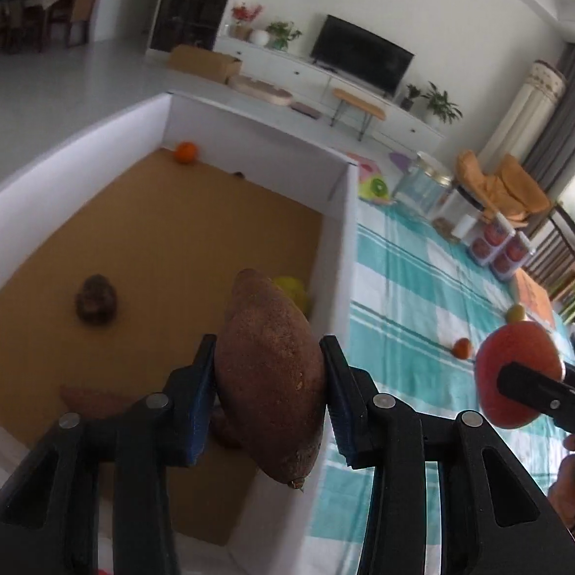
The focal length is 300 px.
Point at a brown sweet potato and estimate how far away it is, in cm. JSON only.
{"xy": [271, 372], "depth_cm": 8.9}
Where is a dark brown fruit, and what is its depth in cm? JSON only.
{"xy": [96, 304], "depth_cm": 23.0}
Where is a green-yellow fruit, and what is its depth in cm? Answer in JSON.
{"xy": [515, 313], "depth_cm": 45.8}
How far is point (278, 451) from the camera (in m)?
0.078
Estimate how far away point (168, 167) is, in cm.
41.9
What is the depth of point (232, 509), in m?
0.176
